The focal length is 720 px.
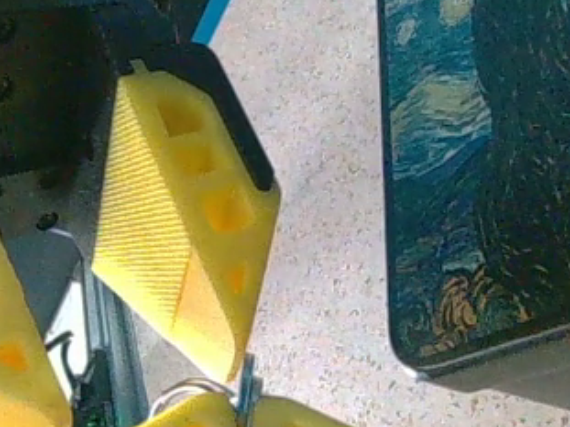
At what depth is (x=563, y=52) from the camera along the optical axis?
157mm

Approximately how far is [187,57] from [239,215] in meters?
0.04

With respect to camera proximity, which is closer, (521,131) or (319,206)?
(521,131)

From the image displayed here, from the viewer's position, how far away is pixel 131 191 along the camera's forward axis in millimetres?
155

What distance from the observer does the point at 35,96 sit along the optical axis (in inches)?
6.43

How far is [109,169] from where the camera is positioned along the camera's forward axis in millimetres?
163

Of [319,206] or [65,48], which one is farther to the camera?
[319,206]

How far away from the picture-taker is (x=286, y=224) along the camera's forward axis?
0.43 meters

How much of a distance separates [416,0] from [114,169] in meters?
0.11

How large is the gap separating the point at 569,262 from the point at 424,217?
1.83 inches

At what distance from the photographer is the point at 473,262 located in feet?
0.53

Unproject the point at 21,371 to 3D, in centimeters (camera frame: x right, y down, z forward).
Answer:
(-4.1, 2.5, 11.1)

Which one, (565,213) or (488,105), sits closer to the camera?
(565,213)

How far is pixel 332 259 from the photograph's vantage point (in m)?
0.38

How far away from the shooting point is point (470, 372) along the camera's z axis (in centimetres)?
15.8

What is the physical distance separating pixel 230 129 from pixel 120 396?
485mm

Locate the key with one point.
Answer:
(244, 387)

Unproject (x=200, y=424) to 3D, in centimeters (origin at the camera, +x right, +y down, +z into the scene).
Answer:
(-1.0, 2.4, 8.3)
